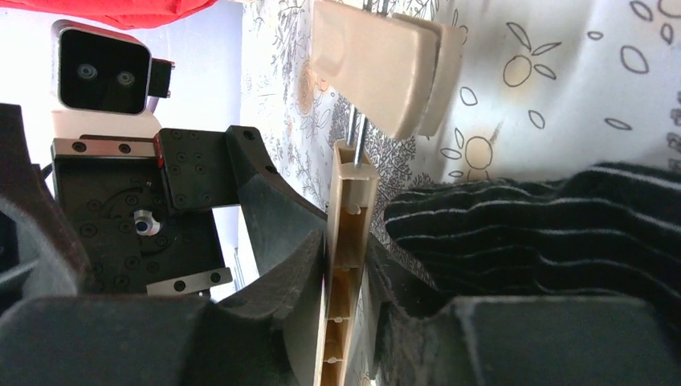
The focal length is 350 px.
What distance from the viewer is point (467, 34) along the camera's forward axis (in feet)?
0.356

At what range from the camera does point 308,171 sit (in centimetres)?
25.5

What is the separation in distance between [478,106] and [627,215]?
0.164ft

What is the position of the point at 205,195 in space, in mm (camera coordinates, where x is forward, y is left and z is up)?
(202, 81, 1)

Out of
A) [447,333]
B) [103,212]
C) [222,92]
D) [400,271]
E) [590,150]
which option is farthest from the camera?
[222,92]

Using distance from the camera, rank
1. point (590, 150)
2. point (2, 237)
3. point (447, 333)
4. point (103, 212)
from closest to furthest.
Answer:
point (447, 333) → point (590, 150) → point (2, 237) → point (103, 212)

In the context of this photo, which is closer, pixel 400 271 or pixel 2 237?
pixel 400 271

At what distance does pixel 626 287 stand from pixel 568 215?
1.8 cm

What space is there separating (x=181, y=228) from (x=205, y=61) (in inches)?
18.80

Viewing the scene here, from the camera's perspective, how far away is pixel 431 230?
11.8 cm

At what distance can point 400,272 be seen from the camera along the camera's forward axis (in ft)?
0.313

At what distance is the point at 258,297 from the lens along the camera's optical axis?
0.077 m

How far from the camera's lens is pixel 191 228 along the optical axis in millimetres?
202

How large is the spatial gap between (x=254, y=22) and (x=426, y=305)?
476 millimetres

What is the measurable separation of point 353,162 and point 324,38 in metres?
0.037

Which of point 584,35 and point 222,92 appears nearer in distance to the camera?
point 584,35

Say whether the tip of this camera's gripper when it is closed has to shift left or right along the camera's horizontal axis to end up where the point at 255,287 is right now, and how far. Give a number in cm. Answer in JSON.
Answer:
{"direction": "left", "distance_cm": 2.1}

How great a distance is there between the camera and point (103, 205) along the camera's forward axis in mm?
176

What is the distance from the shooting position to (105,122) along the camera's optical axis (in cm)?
19.3

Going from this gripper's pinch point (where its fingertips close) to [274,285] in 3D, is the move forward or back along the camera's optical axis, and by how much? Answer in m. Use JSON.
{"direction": "back", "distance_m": 0.064}

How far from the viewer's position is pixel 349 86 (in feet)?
0.291

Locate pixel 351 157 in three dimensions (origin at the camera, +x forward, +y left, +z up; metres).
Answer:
(0.111, -0.002, 0.013)

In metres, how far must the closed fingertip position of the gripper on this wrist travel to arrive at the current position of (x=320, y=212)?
0.021

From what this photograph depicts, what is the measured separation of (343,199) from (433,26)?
0.053m

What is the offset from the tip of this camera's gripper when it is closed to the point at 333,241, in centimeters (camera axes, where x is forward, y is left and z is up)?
(-3.7, 0.2, 0.3)

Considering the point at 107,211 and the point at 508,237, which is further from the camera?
the point at 107,211

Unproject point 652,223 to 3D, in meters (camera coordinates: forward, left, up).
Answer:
(0.065, -0.058, -0.005)
